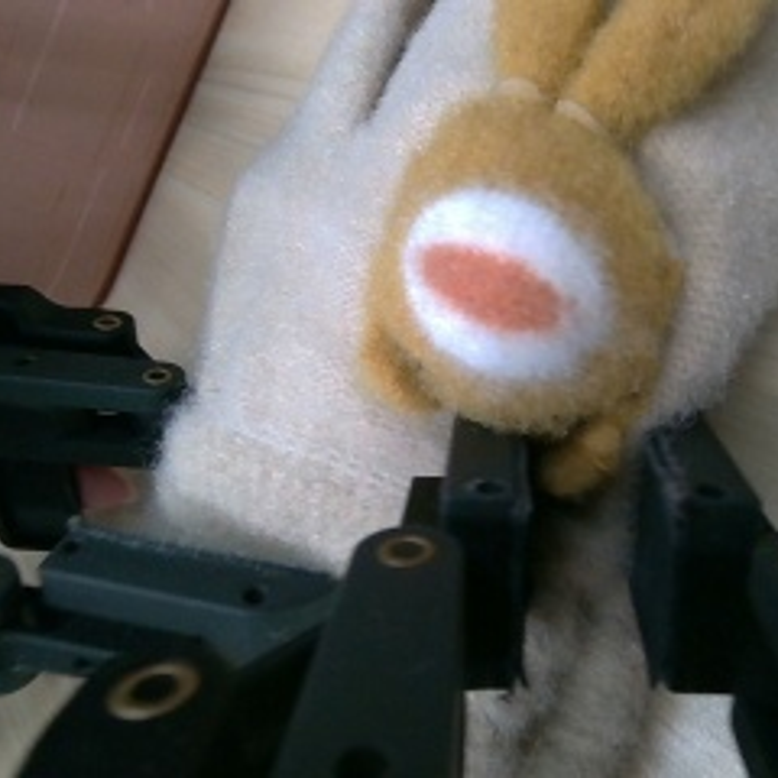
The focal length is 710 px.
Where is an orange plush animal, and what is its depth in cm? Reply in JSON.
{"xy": [526, 270], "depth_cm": 8.6}
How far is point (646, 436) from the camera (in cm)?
8.2
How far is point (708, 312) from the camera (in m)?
0.08
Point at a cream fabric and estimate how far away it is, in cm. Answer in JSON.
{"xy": [290, 461], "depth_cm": 11.3}
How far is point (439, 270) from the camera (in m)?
0.09
